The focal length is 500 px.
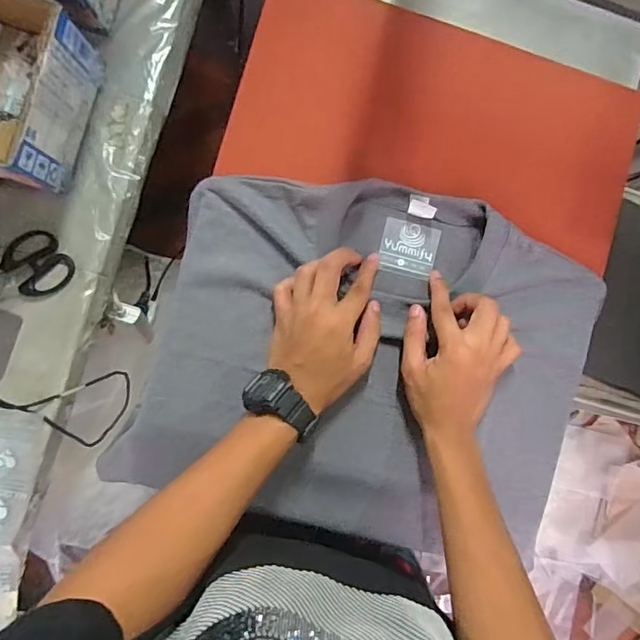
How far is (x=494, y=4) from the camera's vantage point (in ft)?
1.71

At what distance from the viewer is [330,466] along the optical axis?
0.48 metres

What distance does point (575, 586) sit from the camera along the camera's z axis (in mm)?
1329

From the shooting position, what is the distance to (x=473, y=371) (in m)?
0.43

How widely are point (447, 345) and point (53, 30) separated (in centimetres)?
44.5

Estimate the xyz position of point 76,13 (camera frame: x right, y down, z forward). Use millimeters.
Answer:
(-256, -325, 569)

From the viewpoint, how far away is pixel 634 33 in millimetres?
516

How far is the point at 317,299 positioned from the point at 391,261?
3.66 inches

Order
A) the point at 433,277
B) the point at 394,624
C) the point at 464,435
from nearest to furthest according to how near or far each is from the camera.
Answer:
the point at 394,624 < the point at 464,435 < the point at 433,277

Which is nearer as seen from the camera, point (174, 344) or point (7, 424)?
point (174, 344)

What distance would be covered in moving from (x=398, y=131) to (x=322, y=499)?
0.37 metres

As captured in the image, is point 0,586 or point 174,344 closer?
point 174,344

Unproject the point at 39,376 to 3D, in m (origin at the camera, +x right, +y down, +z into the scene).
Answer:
(-0.314, 0.065, 0.600)

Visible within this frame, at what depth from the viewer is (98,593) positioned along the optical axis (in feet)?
1.03

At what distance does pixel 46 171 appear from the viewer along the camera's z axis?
51.3 centimetres

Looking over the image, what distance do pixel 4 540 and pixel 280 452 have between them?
14.82 inches

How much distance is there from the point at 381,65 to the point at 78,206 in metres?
0.38

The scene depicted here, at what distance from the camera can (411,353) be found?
0.45 metres

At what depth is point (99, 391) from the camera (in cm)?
81.0

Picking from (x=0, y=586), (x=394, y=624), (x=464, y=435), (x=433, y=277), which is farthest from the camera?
(x=0, y=586)

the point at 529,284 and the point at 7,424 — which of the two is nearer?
the point at 529,284

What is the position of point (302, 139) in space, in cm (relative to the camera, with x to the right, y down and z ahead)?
(-1.5, -17.5, 49.7)

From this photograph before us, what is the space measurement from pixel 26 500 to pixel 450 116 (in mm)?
624
